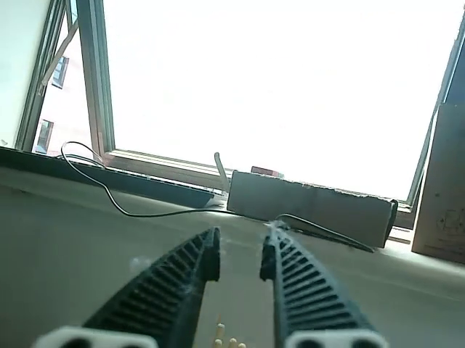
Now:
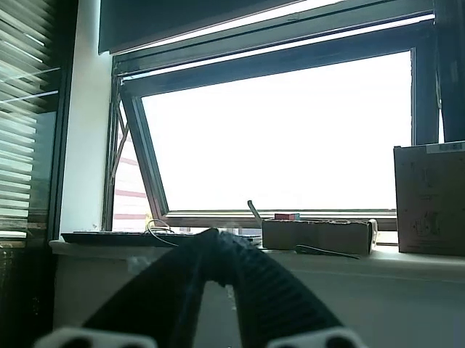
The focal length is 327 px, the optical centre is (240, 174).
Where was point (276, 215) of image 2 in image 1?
[254, 168]
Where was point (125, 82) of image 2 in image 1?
out of view
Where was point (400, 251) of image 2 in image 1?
[414, 251]
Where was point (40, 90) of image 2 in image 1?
out of view
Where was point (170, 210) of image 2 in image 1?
[116, 148]
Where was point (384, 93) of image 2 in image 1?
[416, 51]
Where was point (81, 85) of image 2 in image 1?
out of view
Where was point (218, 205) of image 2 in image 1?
[178, 155]
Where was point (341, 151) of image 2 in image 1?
[343, 115]
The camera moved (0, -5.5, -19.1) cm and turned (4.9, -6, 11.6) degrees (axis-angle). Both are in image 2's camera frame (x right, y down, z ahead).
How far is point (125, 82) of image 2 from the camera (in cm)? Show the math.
In image 1: out of view, so can't triangulate
Depth by eye ≈ 96.7 cm
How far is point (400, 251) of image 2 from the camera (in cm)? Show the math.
In image 1: (414, 251)
Lens distortion: small
With the camera's turn undone = (414, 251) rotated by (-4.9, 6, -11.6) degrees = (481, 243)
Parallax in x = 481 − 400 = 81 px
Pixels from centre = 481 − 240 = 241 px
Depth = (focal length × move right − pixels from centre × move ahead) ÷ parallax = (327 × 0 − 241 × (-19.1)) ÷ 81 = (0 − (-4603.1)) ÷ 81 = 4603.1 ÷ 81 = 56.8 cm
